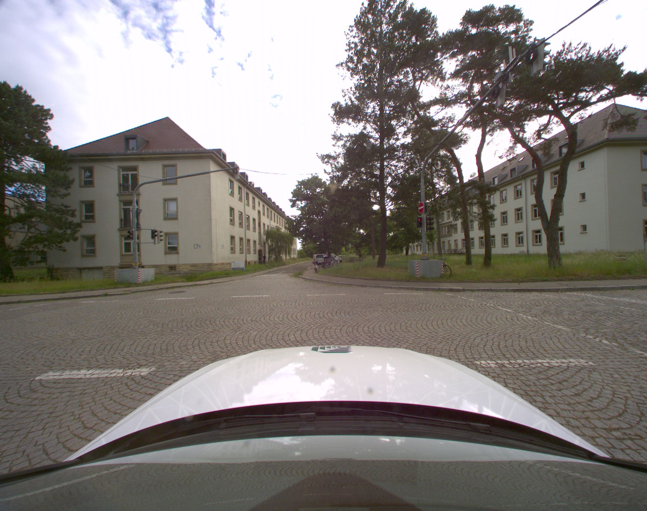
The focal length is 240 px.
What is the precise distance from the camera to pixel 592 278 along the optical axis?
1098 cm

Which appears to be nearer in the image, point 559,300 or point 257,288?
point 559,300

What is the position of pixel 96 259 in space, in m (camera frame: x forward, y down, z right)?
(24.46, 0.52, -23.34)

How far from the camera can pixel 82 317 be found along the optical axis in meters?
6.67

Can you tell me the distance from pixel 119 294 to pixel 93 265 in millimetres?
17432

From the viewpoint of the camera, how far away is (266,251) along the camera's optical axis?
46016 millimetres

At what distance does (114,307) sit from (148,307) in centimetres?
132

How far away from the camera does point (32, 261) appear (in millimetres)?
19455

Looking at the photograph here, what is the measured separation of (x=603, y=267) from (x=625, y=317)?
389 inches

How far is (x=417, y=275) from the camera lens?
1285 cm

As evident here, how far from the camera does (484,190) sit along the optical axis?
14.5 meters

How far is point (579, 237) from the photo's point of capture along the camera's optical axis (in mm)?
27158

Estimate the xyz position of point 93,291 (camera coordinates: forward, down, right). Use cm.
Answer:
(1323, 199, -1280)

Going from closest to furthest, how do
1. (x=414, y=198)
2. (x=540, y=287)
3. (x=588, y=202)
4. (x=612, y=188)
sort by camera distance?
(x=540, y=287), (x=414, y=198), (x=612, y=188), (x=588, y=202)

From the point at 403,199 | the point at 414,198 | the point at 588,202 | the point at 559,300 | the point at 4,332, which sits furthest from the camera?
the point at 588,202

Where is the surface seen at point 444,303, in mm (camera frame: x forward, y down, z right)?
(6974, 1395, 3366)

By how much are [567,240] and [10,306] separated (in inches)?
1771

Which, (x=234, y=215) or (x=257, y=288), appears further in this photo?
(x=234, y=215)

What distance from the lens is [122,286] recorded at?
46.3 feet

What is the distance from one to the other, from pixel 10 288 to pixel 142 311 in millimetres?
12078

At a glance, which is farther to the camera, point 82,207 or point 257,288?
point 82,207

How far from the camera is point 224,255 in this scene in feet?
89.5

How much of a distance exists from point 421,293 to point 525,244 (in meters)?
35.5
